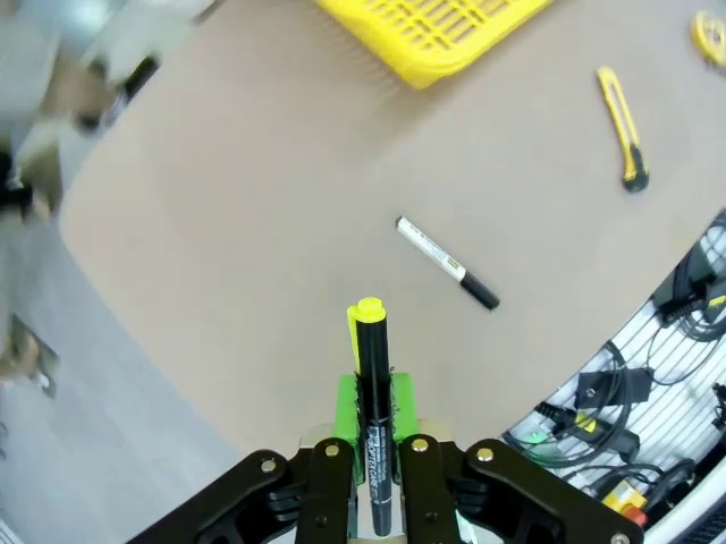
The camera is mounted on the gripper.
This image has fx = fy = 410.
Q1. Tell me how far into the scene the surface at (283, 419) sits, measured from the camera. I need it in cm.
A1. 47.2cm.

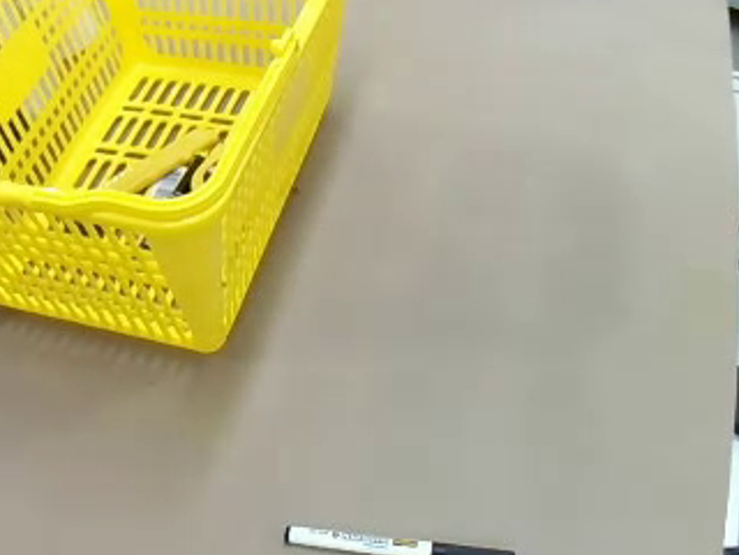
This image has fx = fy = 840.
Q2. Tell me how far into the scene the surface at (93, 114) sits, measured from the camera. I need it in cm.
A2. 68.2cm.

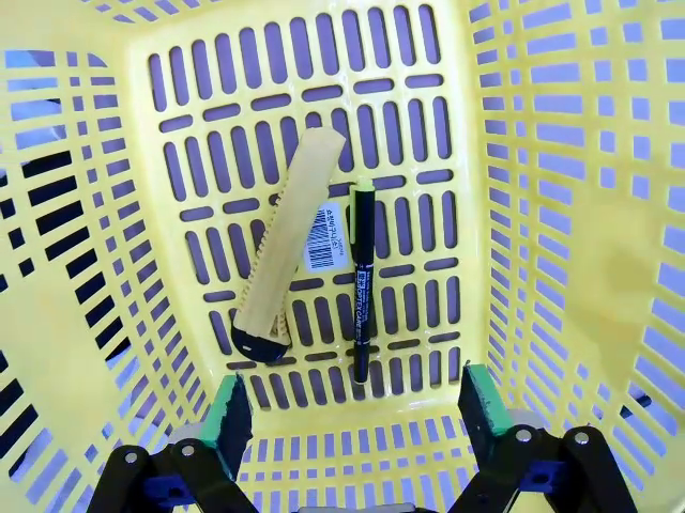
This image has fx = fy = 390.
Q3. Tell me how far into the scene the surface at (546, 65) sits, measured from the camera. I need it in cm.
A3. 12.3cm.

